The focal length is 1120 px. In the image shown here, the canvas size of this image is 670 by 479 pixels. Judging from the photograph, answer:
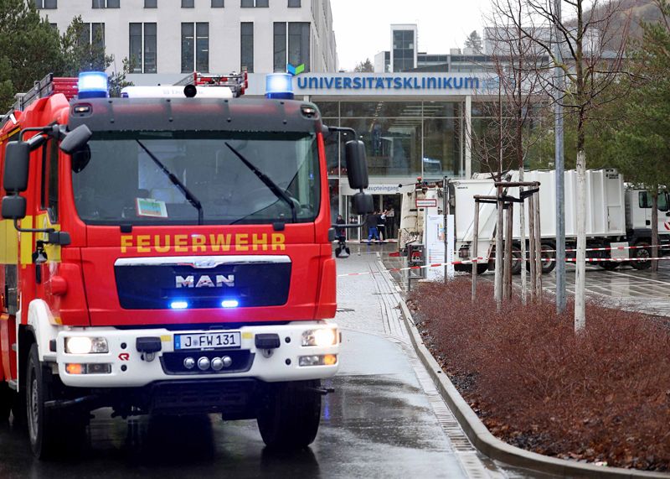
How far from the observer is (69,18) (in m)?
61.2

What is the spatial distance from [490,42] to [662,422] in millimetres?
13453

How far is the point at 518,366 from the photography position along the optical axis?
10.2 metres

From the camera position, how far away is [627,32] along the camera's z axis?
14.7 m

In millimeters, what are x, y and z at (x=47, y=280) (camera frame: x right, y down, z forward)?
(-2151, 307, 8359)

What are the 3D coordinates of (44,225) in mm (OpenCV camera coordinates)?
(-2204, -108, 8492)

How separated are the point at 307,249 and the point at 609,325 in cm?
573

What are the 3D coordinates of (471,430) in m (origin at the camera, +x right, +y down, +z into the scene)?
(1.12, 1.56, 9.11)

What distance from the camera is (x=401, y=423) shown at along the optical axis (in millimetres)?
10109

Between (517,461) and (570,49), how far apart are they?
5.91 meters

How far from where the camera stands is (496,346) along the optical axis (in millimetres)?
11750

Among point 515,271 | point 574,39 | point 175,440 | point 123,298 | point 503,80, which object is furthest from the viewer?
point 515,271

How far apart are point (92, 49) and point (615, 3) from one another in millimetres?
22919

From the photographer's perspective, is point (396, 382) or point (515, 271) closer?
point (396, 382)

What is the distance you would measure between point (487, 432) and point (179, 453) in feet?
8.01

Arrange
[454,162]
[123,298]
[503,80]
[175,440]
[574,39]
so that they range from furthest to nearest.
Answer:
[454,162], [503,80], [574,39], [175,440], [123,298]

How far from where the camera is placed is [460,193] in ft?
107

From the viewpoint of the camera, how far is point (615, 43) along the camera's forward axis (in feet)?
52.3

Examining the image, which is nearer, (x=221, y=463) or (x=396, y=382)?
(x=221, y=463)

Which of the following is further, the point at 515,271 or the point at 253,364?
the point at 515,271

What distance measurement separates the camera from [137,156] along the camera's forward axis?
27.2ft

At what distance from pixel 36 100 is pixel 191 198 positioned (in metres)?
2.27

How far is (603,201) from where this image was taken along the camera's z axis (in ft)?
111
